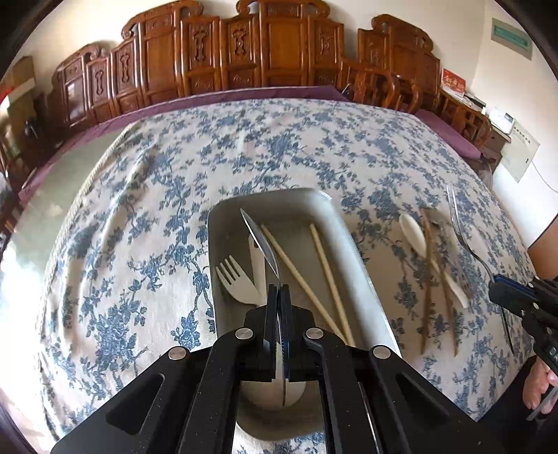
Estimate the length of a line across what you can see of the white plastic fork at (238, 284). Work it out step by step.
Actual size ≈ 2.5 cm
Edges: (228, 292), (249, 277)
Size in the image = √((249 - 228)² + (292 - 277)²) = 26 px
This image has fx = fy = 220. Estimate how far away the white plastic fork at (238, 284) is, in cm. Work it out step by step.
Depth = focal length × actual size / size in the image = 220 × 2.5 / 26 = 21.2 cm
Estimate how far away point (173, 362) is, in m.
0.061
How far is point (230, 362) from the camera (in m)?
0.064
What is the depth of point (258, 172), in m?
0.316
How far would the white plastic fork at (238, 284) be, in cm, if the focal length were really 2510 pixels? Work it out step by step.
Depth = focal length × actual size / size in the image = 2510 × 2.5 / 26 = 241.3 cm
